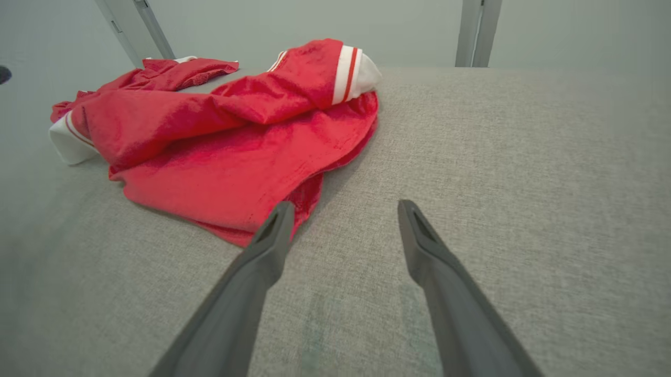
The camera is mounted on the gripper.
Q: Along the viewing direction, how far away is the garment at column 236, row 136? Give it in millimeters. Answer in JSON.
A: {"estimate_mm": 237}
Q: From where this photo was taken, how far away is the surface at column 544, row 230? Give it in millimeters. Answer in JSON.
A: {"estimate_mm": 144}
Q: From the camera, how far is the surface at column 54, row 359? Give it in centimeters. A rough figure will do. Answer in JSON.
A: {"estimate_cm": 15}
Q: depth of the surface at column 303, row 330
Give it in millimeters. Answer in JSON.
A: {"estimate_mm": 134}
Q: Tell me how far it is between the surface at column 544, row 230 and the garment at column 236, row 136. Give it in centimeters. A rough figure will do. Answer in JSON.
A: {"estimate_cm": 24}
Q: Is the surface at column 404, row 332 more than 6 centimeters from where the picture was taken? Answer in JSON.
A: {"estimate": true}
